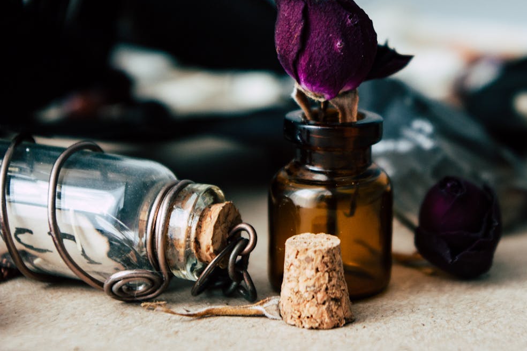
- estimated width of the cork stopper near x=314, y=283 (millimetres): 13
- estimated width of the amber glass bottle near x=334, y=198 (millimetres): 26
